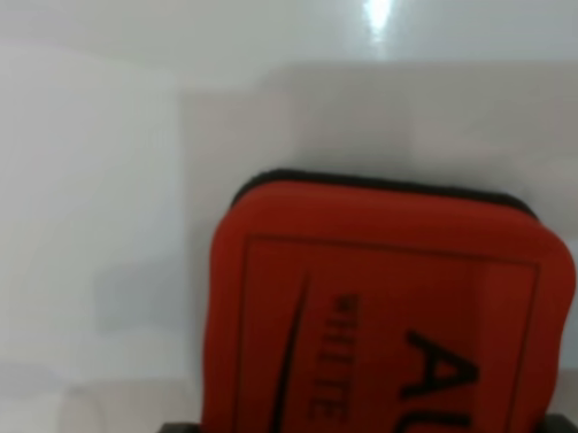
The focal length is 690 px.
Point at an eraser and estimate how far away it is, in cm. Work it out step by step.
Location: (388, 380)
Opposite edges: (204, 360), (553, 386)
Apparent size = sqrt((553 - 204)^2 + (386 - 360)^2) = 350 px
Actual size: about 5.5 cm
Depth = focal length * actual size / apparent size = 690 * 5.5 / 350 = 10.8 cm
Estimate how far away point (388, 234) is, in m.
0.104
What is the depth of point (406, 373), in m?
0.108
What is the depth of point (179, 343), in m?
0.134
